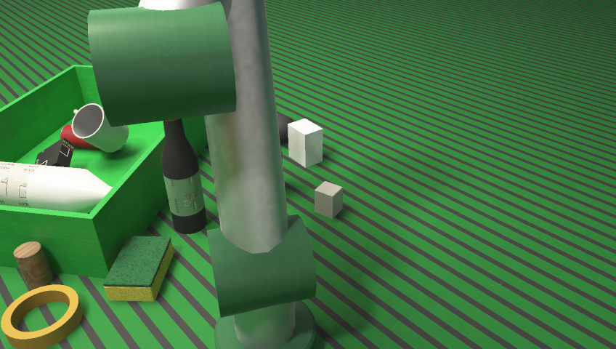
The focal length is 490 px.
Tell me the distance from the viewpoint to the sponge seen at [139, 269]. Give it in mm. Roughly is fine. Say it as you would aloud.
seven hundred thirty-four millimetres
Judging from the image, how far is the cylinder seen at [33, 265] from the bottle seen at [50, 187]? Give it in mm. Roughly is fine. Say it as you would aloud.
one hundred seventy-three millimetres
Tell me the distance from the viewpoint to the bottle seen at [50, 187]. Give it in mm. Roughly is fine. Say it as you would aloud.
eight hundred fifty-three millimetres
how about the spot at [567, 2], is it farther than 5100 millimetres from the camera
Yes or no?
no
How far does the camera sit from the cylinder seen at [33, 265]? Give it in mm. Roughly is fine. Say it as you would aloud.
seven hundred twenty-seven millimetres
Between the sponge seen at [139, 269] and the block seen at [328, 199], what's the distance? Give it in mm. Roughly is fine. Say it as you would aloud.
three hundred thirty-eight millimetres
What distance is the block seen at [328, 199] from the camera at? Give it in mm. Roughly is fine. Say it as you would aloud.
eight hundred seventy-five millimetres
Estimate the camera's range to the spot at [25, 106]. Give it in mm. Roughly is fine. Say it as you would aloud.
one thousand eighty-eight millimetres
